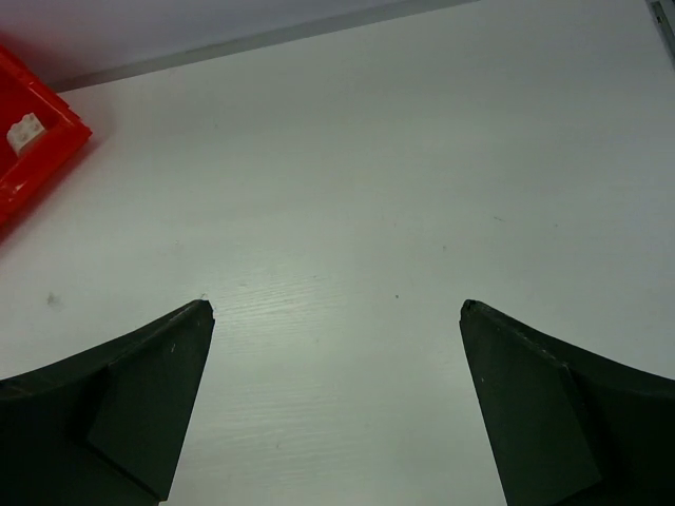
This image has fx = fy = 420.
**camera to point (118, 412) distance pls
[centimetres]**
~8.8 centimetres

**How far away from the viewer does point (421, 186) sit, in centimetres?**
~37.8 centimetres

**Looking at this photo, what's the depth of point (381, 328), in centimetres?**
~34.8 centimetres

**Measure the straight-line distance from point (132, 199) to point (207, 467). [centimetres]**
~27.1 centimetres

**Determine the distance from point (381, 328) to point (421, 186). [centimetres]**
~13.4 centimetres

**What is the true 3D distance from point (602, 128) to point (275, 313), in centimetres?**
~33.3 centimetres

